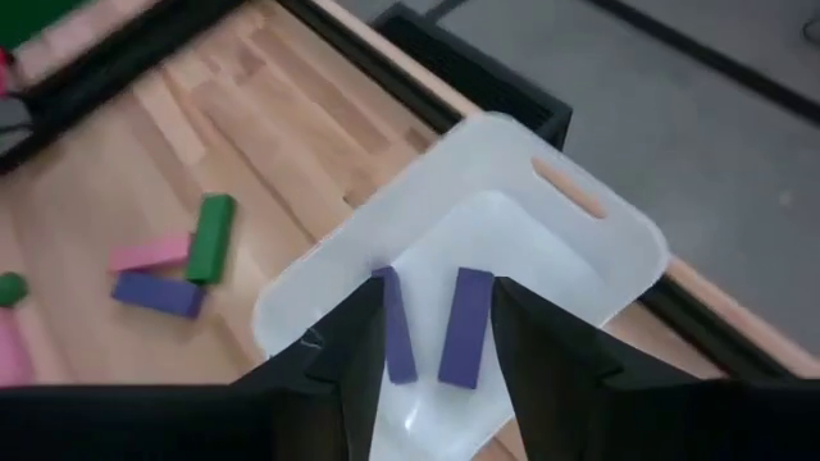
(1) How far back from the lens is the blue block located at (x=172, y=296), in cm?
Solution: The camera is 32.1 cm from the blue block located at (x=172, y=296).
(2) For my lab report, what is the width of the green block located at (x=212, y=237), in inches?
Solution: It measures about 1.1 in.
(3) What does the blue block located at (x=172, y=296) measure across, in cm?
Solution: Best guess: 2.3 cm.
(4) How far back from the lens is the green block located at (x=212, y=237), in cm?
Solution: Roughly 33.7 cm from the viewpoint.
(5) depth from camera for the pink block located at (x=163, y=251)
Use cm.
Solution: 33.9 cm or so.
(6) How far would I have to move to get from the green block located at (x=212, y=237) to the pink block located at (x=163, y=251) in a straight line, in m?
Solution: I get 0.043 m.
